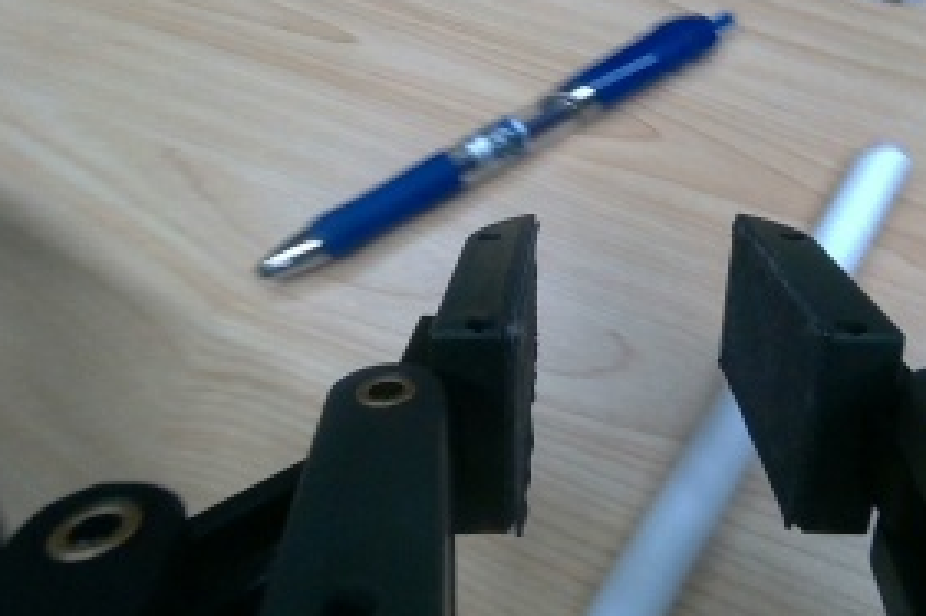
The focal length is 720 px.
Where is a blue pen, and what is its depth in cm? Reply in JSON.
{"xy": [683, 37], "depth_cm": 20.4}
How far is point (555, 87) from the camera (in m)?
0.21
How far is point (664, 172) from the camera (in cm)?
19.1
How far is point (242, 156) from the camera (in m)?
0.20
